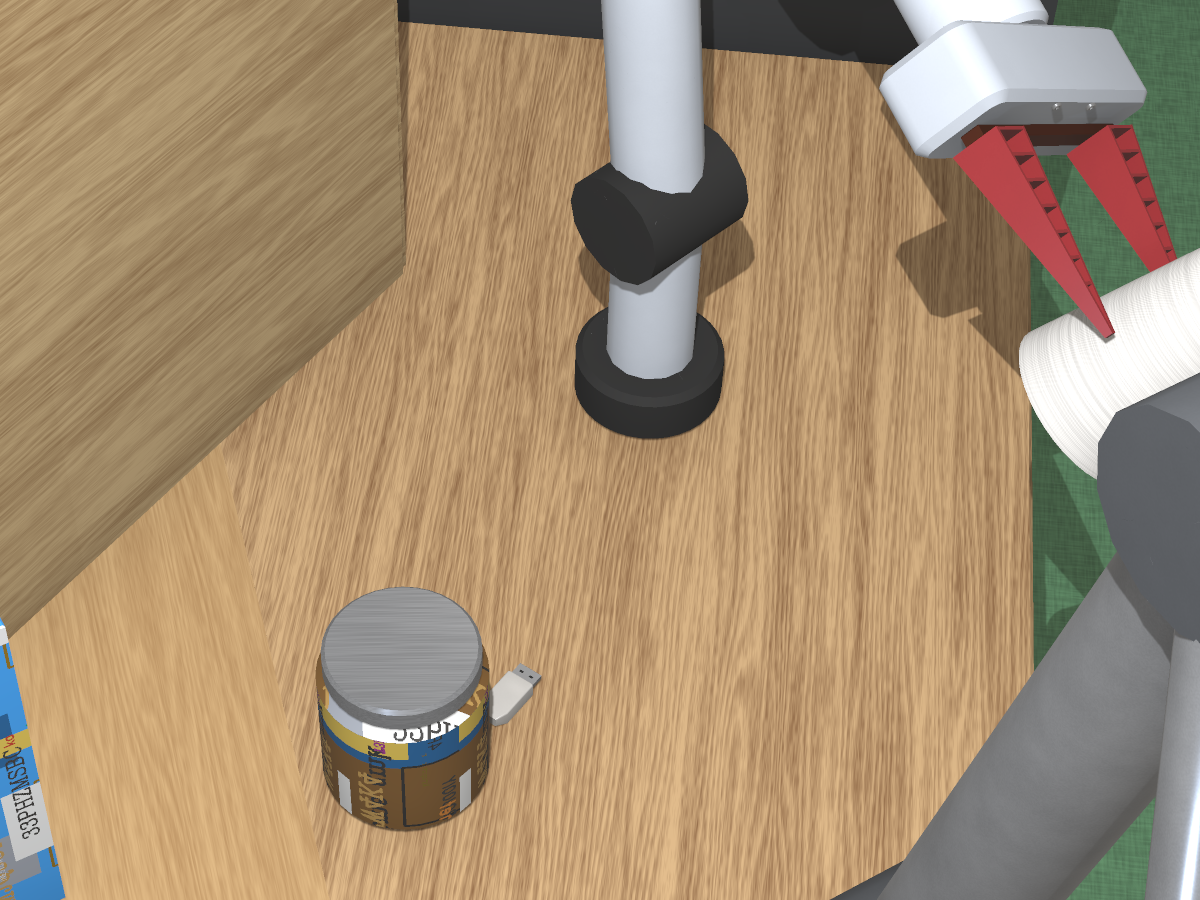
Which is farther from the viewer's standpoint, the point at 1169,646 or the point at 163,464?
the point at 163,464

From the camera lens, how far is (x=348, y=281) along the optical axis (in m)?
1.588

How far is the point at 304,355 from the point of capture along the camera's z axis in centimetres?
158.4

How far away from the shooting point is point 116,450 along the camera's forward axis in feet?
4.774

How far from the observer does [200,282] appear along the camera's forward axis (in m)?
1.448

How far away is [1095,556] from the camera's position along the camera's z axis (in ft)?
8.130

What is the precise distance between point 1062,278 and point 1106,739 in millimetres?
361

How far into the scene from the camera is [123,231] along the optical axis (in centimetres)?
136.3

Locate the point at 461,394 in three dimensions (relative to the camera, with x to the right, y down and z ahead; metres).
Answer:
(-0.081, -0.032, 1.578)

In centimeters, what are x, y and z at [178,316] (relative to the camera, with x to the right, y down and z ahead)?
(-22.6, -7.1, 144.5)

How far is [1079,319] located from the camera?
1.222 metres

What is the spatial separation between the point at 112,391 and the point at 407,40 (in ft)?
1.484

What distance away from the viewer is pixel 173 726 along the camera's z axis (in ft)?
4.649

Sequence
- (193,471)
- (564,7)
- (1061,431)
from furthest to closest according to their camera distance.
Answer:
(564,7) → (193,471) → (1061,431)

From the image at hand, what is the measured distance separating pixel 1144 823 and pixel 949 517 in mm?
851

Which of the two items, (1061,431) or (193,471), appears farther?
(193,471)

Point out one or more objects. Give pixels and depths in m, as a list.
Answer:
- jar (403, 708): 1.305 m

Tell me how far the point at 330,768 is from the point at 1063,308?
4.857ft
